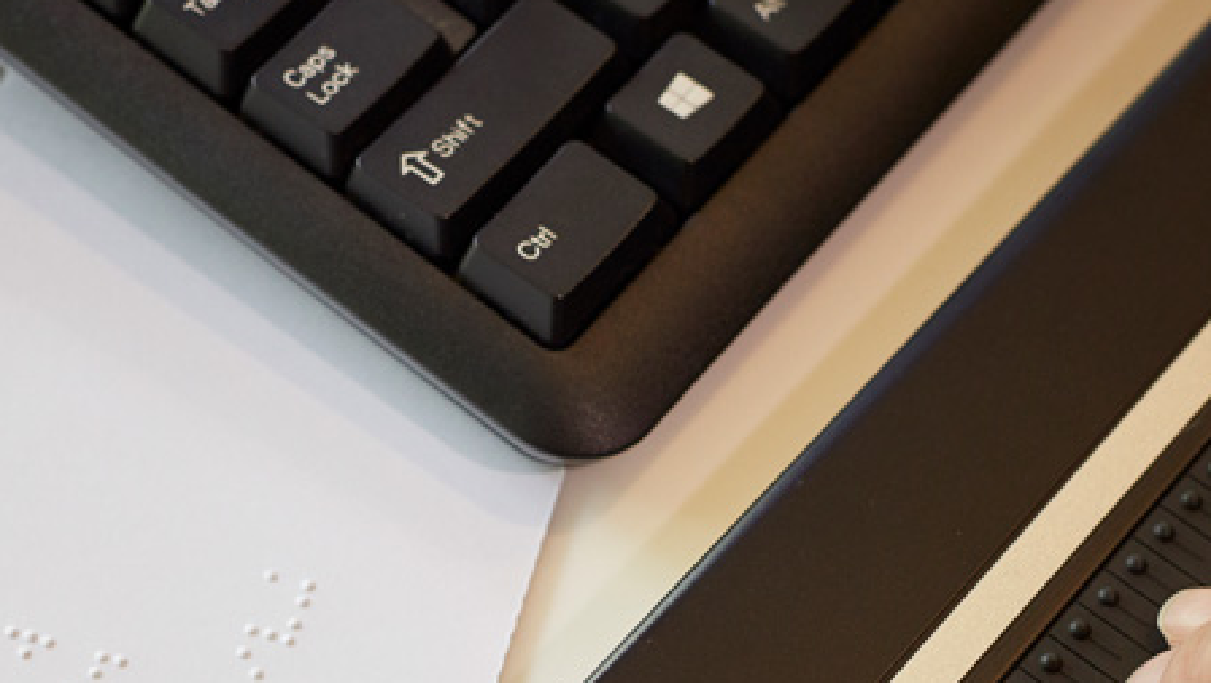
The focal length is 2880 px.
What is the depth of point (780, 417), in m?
0.42
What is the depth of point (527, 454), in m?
0.41
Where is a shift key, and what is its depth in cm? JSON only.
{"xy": [484, 125], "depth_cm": 40.2}
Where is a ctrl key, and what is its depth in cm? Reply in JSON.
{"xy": [567, 244], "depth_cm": 40.0}
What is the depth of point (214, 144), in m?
0.41
